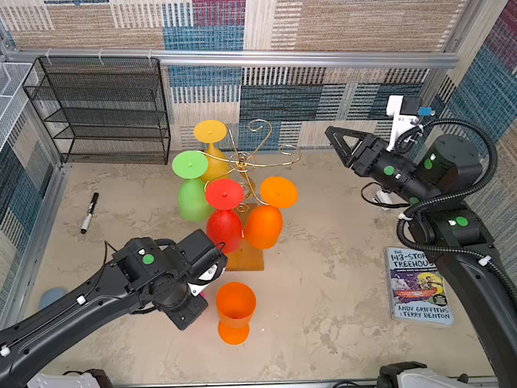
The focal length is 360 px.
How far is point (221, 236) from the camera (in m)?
0.749
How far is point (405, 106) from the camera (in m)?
0.566
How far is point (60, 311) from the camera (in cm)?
43.5
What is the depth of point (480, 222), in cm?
50.0
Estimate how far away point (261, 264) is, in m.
0.943
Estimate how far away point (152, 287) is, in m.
0.478
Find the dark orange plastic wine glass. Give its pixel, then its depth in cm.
(236, 303), 79.6 cm
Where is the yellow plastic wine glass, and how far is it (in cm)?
(211, 131), 80.2 cm
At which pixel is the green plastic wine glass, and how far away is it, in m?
(189, 165), 0.742 m
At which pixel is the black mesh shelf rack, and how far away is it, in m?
(77, 100), 1.091 m
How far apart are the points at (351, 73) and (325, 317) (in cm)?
69.5
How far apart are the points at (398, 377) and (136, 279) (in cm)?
52.7
